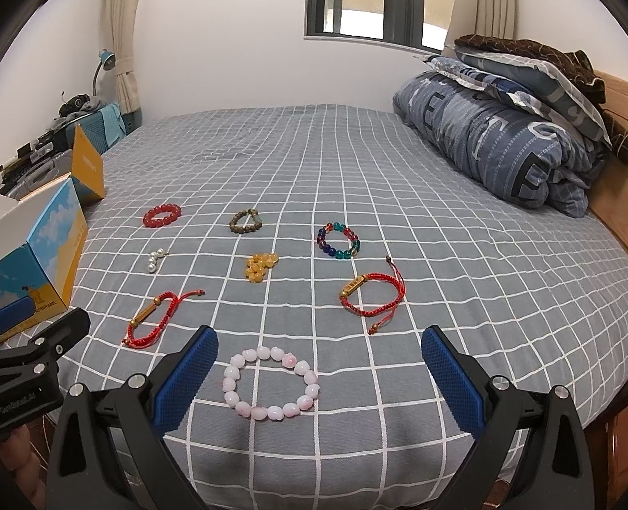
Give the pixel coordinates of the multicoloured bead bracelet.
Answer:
(337, 239)

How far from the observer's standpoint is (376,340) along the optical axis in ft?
0.72

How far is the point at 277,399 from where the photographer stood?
0.17m

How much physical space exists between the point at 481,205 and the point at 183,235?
56.4cm

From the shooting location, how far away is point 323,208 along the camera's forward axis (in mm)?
406

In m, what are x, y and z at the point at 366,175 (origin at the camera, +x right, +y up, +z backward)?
(0.120, 0.184, -0.559)

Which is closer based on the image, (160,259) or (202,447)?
(202,447)

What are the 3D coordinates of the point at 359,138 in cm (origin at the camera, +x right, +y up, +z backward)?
(16.4, 42.3, -84.2)

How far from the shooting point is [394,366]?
194 mm

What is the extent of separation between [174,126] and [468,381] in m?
1.35

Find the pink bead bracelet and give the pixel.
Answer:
[271,383]

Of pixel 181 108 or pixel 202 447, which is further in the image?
pixel 181 108

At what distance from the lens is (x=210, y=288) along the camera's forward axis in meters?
0.26

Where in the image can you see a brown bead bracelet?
(245, 223)

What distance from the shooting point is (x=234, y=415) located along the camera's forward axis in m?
0.16

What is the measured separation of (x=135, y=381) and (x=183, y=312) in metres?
0.19

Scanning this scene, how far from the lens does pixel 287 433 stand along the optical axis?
0.15 meters

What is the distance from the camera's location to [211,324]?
0.738 feet

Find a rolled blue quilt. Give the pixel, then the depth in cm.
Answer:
(500, 143), 44.2 cm

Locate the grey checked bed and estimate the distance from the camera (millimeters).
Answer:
(398, 164), 654 millimeters

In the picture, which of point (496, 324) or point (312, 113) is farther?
point (312, 113)

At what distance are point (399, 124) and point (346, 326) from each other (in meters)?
1.05
